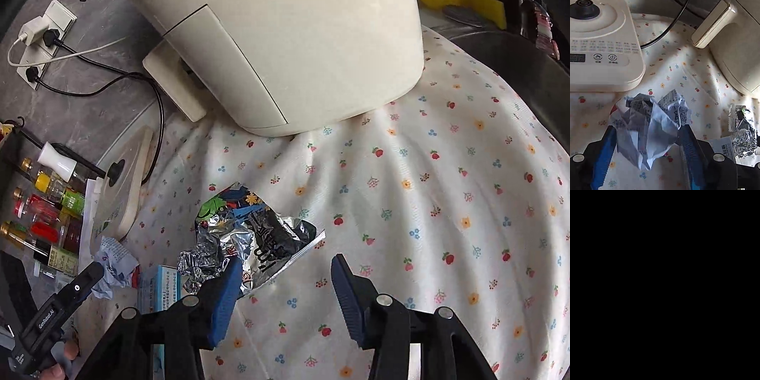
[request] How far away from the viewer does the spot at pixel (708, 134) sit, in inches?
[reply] 8.2 inches
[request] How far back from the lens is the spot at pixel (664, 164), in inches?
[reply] 6.4 inches
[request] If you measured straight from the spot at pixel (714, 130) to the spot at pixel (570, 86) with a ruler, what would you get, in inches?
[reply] 7.7 inches
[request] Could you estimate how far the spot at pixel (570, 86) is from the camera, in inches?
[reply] 5.4 inches
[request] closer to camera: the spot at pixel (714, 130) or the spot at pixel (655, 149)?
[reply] the spot at pixel (655, 149)
